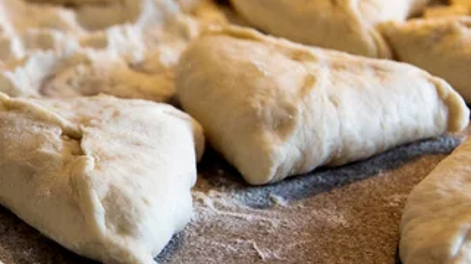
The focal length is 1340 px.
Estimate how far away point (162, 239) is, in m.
0.460
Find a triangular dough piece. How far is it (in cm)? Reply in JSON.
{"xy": [305, 103], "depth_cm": 50.2}
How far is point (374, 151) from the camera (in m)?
0.515
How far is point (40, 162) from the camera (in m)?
0.473
